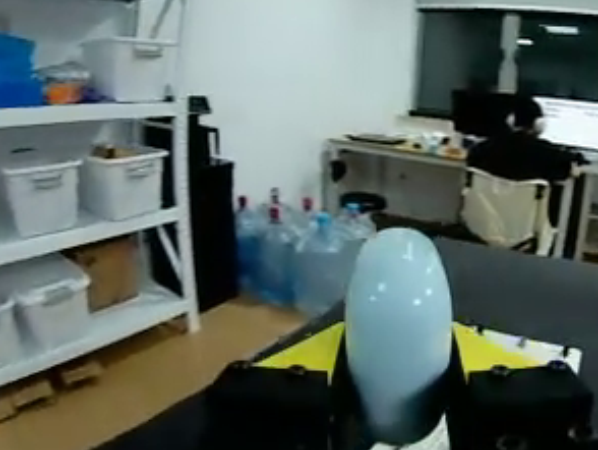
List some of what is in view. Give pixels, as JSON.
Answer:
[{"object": "case", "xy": [399, 324]}]

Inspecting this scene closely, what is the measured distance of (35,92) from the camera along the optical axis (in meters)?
1.158

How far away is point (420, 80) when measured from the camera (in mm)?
3183

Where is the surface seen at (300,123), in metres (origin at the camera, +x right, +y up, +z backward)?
(-0.002, 0.643, -2.685)

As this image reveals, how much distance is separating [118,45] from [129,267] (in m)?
0.894

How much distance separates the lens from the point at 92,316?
5.311 feet

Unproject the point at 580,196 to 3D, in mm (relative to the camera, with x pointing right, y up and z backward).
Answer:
(1650, 130, -2137)

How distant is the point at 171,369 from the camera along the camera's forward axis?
1.620m

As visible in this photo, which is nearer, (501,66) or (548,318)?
(548,318)

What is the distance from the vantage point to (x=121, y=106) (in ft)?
4.548

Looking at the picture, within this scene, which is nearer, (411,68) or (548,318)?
(548,318)

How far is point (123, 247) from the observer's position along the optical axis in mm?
1701

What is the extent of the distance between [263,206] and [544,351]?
1912 mm

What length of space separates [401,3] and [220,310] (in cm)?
268.4

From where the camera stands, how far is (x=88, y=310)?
161.9 centimetres

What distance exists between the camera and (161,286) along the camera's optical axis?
196.0cm

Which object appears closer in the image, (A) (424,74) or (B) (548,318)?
(B) (548,318)

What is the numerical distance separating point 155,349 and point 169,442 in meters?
1.515
